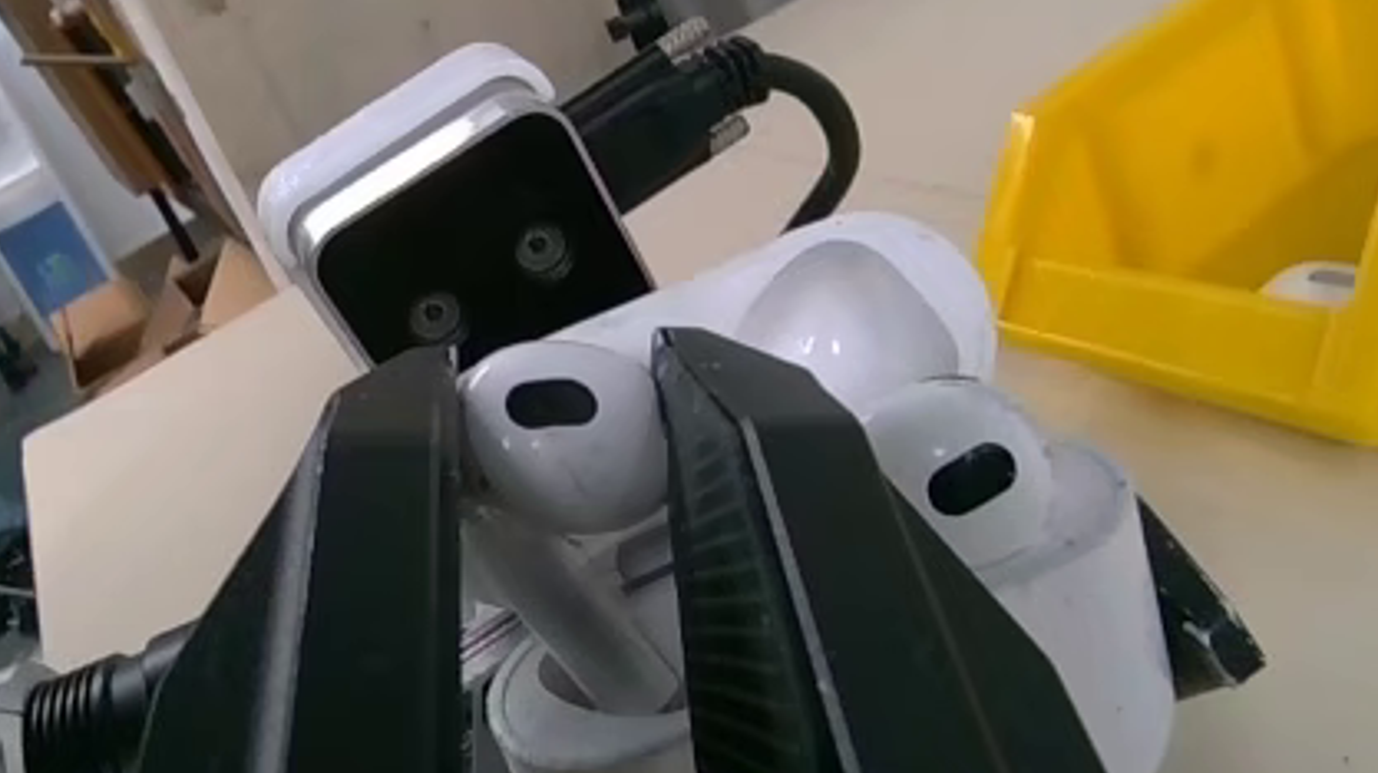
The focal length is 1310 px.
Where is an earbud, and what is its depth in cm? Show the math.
Location: (563, 427)
Endpoints: (549, 340), (581, 532)
Size in pixels = √((581 − 549)² + (532 − 340)²) = 195 px
Real size ≈ 1.5 cm
Distance = focal length × real size ÷ size in pixels = 1310 × 1.5 ÷ 195 = 10.1 cm
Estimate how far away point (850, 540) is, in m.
0.069
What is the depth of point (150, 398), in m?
0.700
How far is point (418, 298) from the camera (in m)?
0.181
